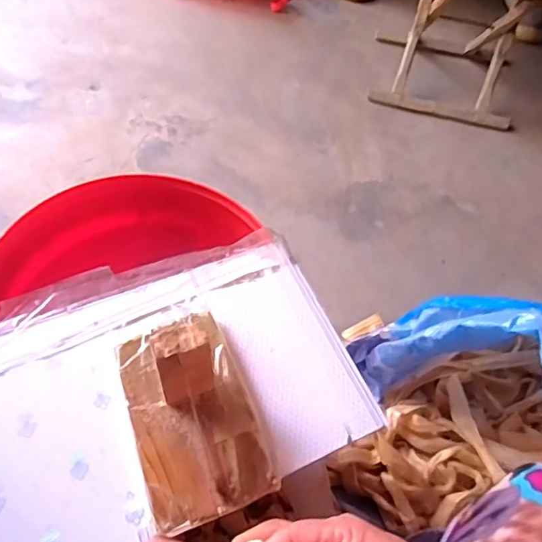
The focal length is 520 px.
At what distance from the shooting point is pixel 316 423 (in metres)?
0.416

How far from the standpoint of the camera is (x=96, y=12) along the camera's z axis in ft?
4.003

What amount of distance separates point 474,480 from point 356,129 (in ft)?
2.281

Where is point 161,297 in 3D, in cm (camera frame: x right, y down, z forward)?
(-9.7, 2.3, 45.8)

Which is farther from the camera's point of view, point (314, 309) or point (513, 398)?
point (513, 398)

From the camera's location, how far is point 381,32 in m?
1.296

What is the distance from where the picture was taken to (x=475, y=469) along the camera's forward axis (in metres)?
0.696

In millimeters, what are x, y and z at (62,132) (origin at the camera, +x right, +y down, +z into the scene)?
(-416, -277, 1001)

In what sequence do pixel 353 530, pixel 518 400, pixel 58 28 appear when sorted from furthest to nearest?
pixel 58 28, pixel 518 400, pixel 353 530

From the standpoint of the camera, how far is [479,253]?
0.969 metres

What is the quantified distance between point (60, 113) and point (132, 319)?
2.499 feet

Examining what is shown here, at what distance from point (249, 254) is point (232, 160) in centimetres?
58.8

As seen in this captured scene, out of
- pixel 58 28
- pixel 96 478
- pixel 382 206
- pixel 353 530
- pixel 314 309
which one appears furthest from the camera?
pixel 58 28

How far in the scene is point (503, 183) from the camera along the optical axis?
107.2 cm

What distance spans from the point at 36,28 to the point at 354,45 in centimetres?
76.2

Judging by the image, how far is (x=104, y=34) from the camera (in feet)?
3.907

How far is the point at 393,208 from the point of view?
1.014 meters

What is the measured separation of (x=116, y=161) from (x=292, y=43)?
55.3 cm

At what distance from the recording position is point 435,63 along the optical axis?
127.3 centimetres

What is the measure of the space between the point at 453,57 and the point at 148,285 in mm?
1103

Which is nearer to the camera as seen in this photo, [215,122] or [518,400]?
[518,400]

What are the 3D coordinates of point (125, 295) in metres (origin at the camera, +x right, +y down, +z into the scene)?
(-0.129, 0.021, 0.457)
